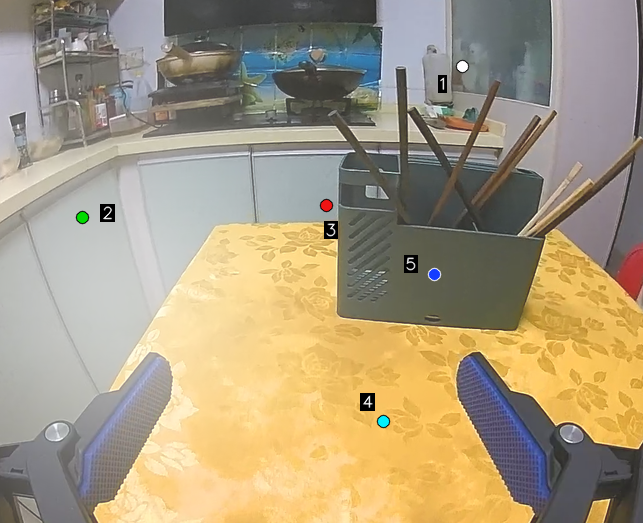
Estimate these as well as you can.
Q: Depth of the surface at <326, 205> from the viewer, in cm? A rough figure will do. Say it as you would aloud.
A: One hundred six centimetres.
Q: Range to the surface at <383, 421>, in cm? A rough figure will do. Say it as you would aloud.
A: Twenty-seven centimetres.
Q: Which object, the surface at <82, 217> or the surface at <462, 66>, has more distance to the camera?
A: The surface at <462, 66>.
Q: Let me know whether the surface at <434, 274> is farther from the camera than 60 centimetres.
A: No.
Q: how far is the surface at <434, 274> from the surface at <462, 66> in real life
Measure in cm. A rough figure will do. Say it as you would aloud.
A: One hundred twenty-six centimetres.
